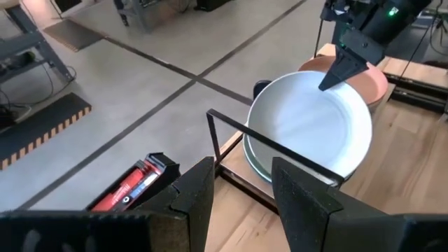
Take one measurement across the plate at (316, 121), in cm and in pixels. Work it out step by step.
True size: about 18.7 cm
Opposite edges: (265, 88), (369, 143)
Size in pixels = sqrt((369 - 265)^2 + (143 - 88)^2) = 118 px
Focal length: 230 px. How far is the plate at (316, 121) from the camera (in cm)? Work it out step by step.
Distance from the camera = focal length * true size / size in pixels = 230 * 18.7 / 118 = 36.4 cm
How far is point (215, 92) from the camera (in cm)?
212.0
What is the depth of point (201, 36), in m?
2.998
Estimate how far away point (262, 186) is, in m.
0.394
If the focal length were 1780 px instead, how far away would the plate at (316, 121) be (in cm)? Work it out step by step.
Distance from the camera = focal length * true size / size in pixels = 1780 * 18.7 / 118 = 282.1 cm
